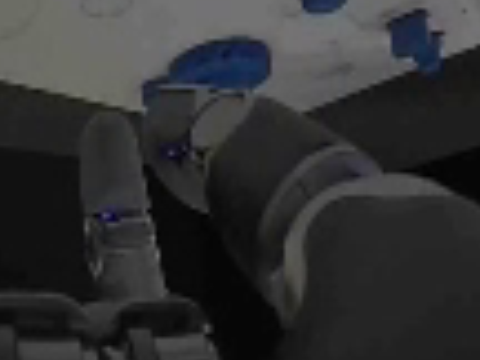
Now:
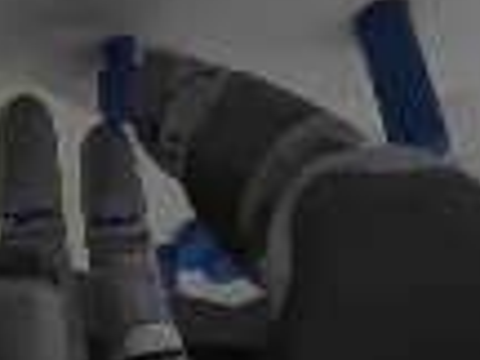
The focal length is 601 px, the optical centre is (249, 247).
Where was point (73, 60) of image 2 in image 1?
out of view
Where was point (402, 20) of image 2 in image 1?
out of view
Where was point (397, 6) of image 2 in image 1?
out of view
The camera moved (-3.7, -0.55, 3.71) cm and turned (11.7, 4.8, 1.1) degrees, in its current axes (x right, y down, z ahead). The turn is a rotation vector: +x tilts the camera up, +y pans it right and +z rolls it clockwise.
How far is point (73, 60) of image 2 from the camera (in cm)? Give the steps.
Same point in image 1: out of view, so can't triangulate
Depth ~ 14.5 cm
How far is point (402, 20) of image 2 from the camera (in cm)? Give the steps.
Same point in image 1: out of view, so can't triangulate
Depth ~ 15.5 cm
